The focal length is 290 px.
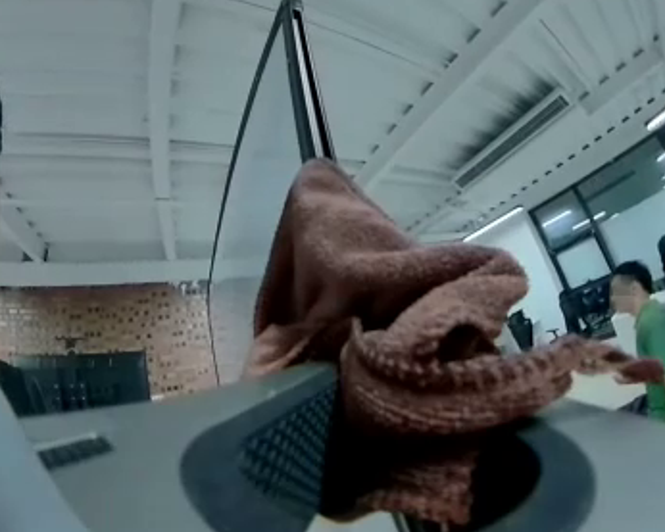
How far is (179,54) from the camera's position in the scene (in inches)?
46.27

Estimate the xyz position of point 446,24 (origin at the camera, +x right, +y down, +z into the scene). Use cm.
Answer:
(59.6, -134.4, 119.4)

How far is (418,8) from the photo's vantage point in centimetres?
109.7

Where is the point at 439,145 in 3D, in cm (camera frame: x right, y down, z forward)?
(95.4, -109.5, 236.8)

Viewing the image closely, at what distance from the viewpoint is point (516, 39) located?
3.679 feet

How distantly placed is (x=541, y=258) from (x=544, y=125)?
118.21 inches

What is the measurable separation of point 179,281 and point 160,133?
183.4cm

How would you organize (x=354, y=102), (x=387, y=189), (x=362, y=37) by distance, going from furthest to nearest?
(x=387, y=189) > (x=354, y=102) > (x=362, y=37)

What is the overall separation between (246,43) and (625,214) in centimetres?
490.2

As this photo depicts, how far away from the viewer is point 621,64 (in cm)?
144.2

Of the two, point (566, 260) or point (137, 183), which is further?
point (566, 260)

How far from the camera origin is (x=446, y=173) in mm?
2917

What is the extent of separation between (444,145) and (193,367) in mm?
3241

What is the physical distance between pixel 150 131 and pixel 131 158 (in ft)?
1.26

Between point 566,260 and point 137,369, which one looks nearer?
point 137,369

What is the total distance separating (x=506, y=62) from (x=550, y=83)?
0.66 metres

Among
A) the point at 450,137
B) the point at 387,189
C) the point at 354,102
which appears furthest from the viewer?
the point at 387,189

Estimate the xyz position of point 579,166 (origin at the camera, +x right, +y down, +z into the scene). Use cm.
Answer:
(362.9, -138.5, 318.2)

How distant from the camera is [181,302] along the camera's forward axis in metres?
2.98

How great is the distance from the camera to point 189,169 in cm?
206.5

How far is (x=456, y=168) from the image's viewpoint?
2853 millimetres

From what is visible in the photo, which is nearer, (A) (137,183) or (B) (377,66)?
(B) (377,66)

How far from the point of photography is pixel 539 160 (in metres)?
3.09
